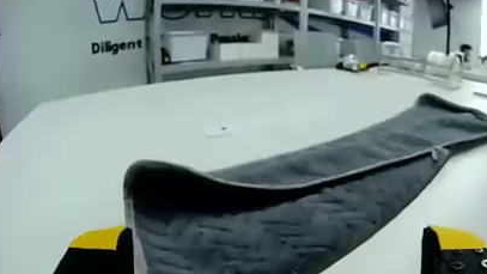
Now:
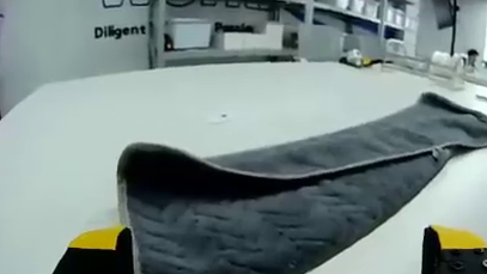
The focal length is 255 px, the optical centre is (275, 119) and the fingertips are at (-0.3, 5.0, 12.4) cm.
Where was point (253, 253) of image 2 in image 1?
[256, 262]
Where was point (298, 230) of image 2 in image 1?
[300, 238]
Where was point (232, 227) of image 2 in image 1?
[236, 239]
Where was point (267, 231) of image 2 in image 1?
[269, 241]
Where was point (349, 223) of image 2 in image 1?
[349, 229]
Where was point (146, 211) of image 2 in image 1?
[152, 226]
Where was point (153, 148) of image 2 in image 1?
[157, 165]
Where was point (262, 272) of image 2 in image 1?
out of view
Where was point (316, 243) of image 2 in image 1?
[318, 250]
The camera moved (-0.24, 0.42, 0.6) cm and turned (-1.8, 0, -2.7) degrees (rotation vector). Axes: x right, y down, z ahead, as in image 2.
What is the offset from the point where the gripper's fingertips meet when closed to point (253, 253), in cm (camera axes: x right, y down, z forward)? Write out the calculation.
Same point in image 1: (256, 262)
Lens distortion: too large to triangulate
Estimated depth ≈ 14.1 cm
Right of the camera ≈ -1.4 cm
Down from the camera ≈ 8.2 cm
From the fingertips = (right, down, depth) − fingertips = (-1.4, 8.2, 14.1) − (-0.3, 5.0, 12.4) = (-1.1, 3.2, 1.7) cm
Between the fingers? no
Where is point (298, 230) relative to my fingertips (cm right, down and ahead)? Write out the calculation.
Same point in image 1: (300, 238)
Lens distortion: too large to triangulate
Estimated depth ≈ 16.5 cm
Right of the camera ≈ 1.6 cm
Down from the camera ≈ 7.7 cm
From the fingertips = (right, down, depth) − fingertips = (1.6, 7.7, 16.5) − (-0.3, 5.0, 12.4) = (1.9, 2.7, 4.1) cm
Between the fingers? no
